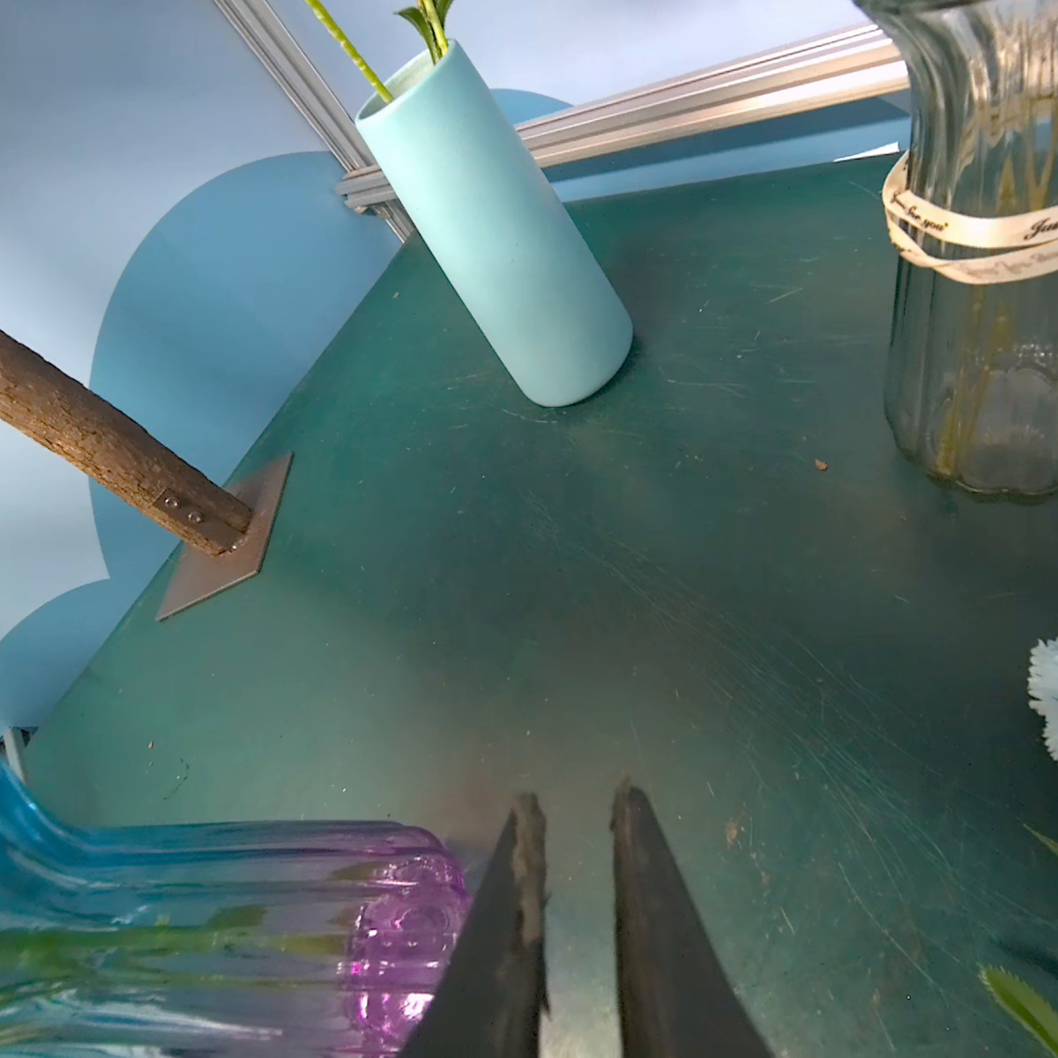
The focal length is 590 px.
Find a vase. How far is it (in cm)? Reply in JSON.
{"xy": [468, 182], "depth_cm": 33.7}
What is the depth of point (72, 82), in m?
0.596
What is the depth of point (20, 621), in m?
0.625
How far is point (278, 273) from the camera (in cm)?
75.7
